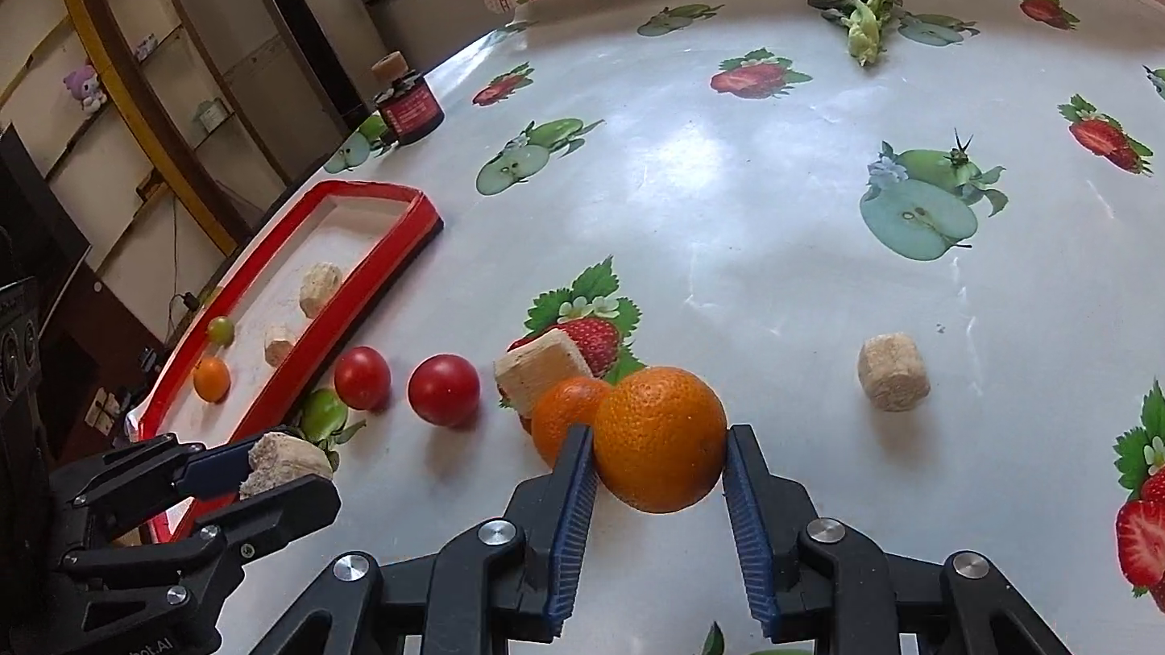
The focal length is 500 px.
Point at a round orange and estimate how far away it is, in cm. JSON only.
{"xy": [659, 426], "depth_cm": 10.7}
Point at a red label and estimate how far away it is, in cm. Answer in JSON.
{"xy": [412, 110], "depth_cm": 42.0}
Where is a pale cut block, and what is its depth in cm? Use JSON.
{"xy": [552, 358], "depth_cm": 18.3}
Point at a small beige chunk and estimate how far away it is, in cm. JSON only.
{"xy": [892, 372], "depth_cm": 14.9}
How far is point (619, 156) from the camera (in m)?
0.307
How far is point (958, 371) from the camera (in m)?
0.164
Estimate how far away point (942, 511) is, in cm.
13.5
